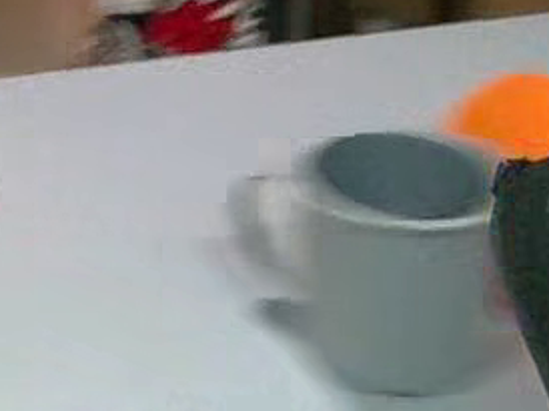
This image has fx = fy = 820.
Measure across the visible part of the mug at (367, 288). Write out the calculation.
Actual span ≈ 10.6 cm
Opposite edges: (358, 135), (374, 393)
Apparent span = √((374 − 358)² + (393 − 135)²) = 258 px
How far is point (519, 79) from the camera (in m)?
0.463
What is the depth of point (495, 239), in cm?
10.2
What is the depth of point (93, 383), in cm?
33.4
